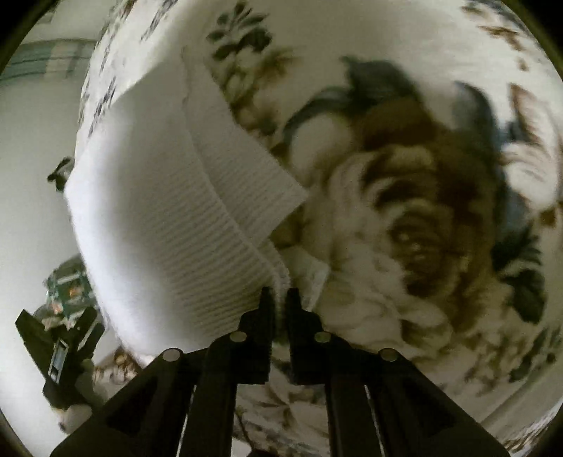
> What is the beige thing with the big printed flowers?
It is a floral fabric, like a blanket or bed cover, spread out as the surface below.
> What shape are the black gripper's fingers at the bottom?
Long and narrow, with notched edges
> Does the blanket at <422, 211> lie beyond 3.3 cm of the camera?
yes
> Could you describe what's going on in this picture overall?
A black gripper reaches in from the bottom edge toward a pale, finely ribbed piece of cloth. The cloth lies folded on a beige fabric printed with large flowers and leaves. Part of another dark device shows at the left edge.
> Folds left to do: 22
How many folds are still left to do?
There are 22 folds left to do.
